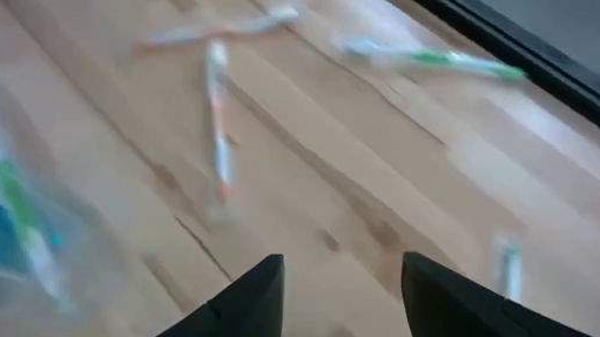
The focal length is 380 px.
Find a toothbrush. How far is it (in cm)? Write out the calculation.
Pixel: (361, 47)
Endpoints: (343, 45), (522, 71)
Size in the image = sqrt((522 - 343)^2 + (71 - 45)^2) = 181 px
Physical size: about 18.6 cm
Distance = focal length * physical size / size in the image = 380 * 18.6 / 181 = 39.0 cm
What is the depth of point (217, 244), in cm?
32.7
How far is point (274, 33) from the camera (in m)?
0.421
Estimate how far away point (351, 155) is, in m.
0.361
